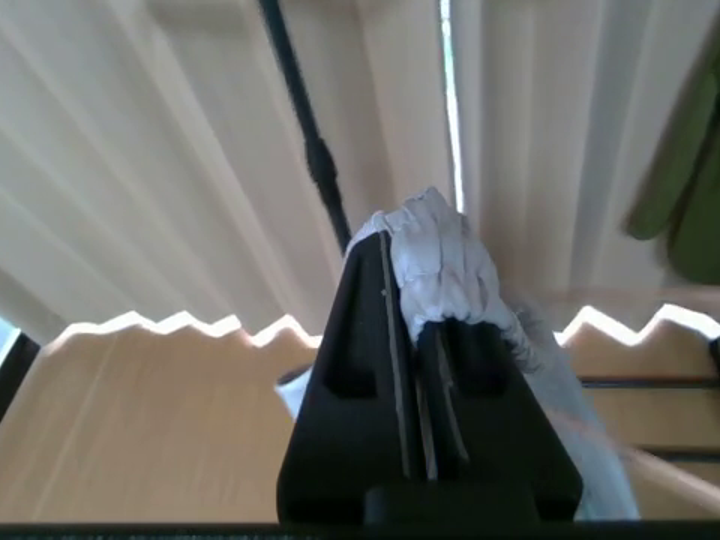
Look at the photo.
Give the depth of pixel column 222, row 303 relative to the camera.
About 139.5 cm.
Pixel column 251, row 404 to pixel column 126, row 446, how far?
About 38.4 cm.
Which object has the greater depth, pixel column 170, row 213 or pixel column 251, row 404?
Pixel column 251, row 404.
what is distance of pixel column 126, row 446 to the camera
About 139.9 cm.
